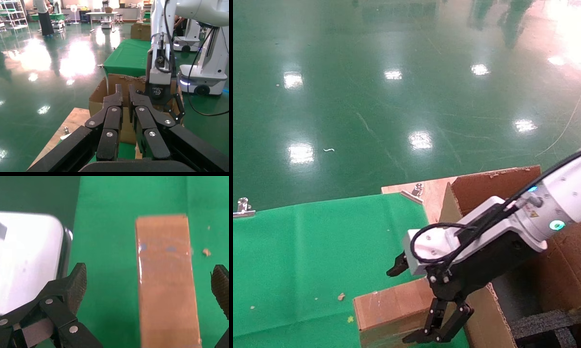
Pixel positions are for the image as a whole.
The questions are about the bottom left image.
<question>farther from camera: the cardboard box at (166,284) or point (7,255)?</question>
<answer>Point (7,255)</answer>
<question>Which is farther out, point (209,325) or point (14,281)?</question>
<answer>Point (14,281)</answer>
<question>0.6 metres — is point (2,308) closer than that to the camera?</question>
<answer>No</answer>
<question>Depth estimate for point (127,283), please.</question>
<answer>0.425 metres</answer>
<question>Given 0.2 metres, is point (128,289) nearer the camera than that?</question>
<answer>No</answer>
